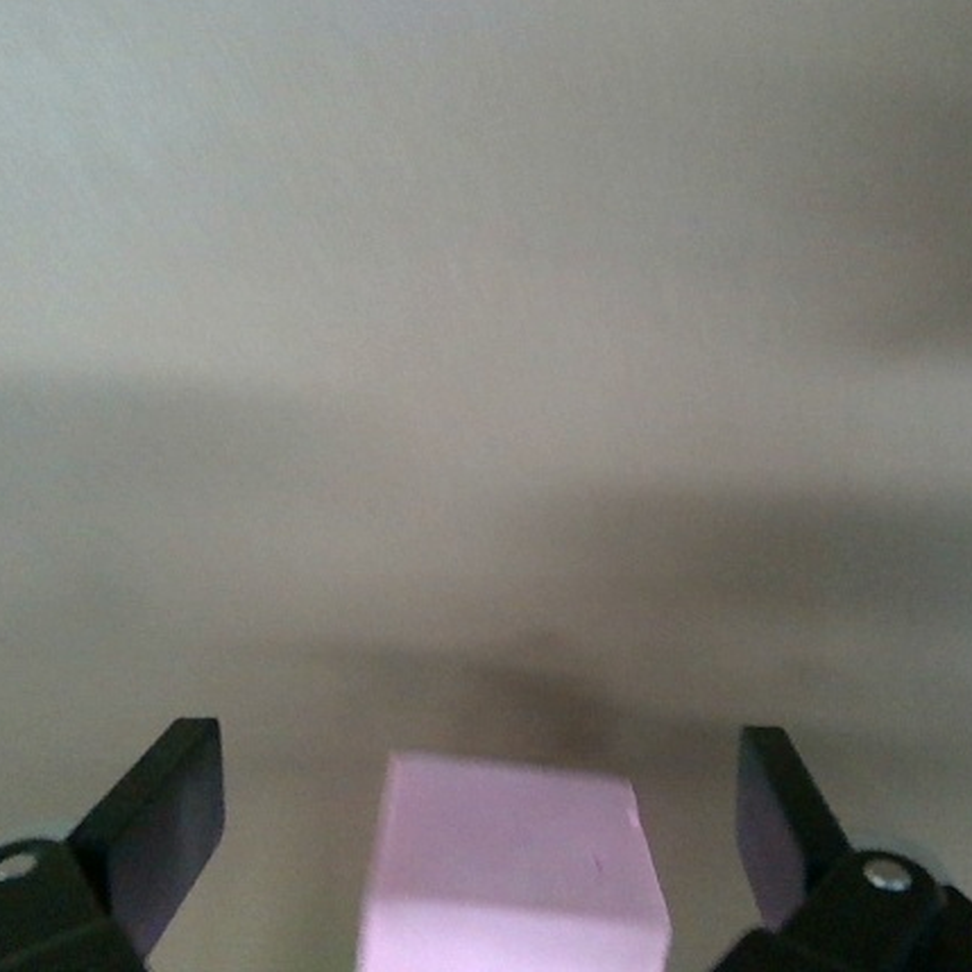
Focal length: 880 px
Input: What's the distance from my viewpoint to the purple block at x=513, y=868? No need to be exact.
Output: 16 centimetres, roughly.
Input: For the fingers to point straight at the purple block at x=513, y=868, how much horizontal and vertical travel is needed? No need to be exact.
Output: I'd say 1 centimetre right and 2 centimetres down.
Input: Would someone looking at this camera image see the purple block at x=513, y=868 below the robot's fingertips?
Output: Yes.
